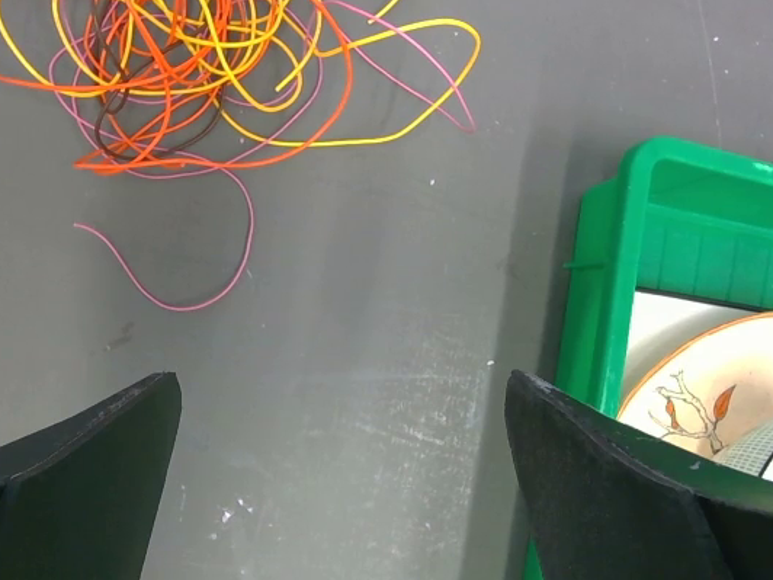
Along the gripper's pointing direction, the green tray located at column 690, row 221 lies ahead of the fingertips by 0.183 m.
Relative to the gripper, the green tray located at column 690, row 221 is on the right.
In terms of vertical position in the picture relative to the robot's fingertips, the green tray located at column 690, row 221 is further up.
